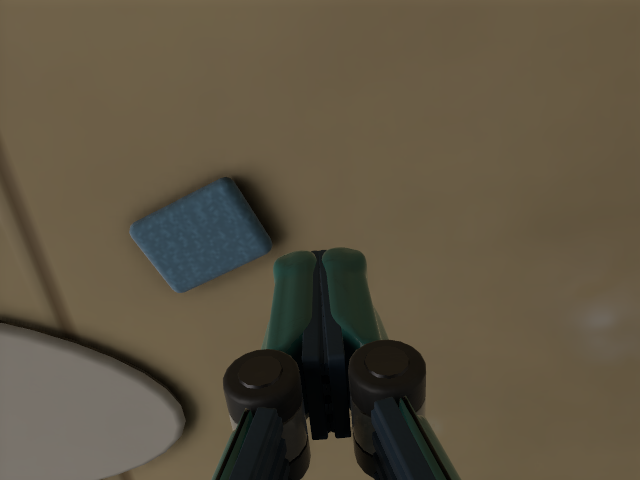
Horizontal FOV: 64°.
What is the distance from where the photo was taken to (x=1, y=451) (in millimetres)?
269

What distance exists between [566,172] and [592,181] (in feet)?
0.041

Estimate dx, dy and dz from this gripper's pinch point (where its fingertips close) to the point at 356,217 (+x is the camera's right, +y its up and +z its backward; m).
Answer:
(0.014, 0.029, -0.083)

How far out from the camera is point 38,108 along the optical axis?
0.193 metres

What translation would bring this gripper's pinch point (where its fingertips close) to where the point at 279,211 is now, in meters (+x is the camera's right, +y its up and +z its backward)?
(-0.018, 0.032, -0.081)

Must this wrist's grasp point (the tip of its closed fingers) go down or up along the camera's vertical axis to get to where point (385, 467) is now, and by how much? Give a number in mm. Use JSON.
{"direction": "down", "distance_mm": 20}

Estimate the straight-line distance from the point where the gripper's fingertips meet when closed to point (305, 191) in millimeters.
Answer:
87

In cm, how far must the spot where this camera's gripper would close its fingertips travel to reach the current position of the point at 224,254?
9.1

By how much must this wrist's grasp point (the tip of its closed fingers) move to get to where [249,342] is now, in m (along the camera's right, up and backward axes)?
(-0.035, -0.030, -0.114)

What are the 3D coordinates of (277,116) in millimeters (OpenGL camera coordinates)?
(-16, 47, -197)

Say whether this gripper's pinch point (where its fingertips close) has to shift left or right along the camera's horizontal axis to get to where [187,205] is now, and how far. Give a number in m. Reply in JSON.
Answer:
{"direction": "left", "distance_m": 0.053}

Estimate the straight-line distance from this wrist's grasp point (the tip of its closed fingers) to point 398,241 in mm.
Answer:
97

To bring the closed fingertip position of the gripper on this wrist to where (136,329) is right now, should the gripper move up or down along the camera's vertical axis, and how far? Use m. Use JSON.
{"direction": "down", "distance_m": 0.023}

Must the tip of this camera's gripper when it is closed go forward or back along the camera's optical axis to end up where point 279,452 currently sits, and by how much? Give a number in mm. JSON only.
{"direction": "back", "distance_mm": 42}

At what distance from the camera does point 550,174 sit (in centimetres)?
21.1

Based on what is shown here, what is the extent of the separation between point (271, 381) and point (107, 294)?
6.42 inches

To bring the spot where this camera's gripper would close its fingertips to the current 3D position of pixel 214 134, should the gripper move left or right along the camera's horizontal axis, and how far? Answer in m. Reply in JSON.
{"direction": "left", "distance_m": 0.042}

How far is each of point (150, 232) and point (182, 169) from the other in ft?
0.095

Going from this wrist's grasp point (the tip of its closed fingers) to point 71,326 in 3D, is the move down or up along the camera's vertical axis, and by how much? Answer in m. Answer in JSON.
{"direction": "down", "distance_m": 0.021}

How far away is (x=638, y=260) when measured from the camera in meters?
0.232
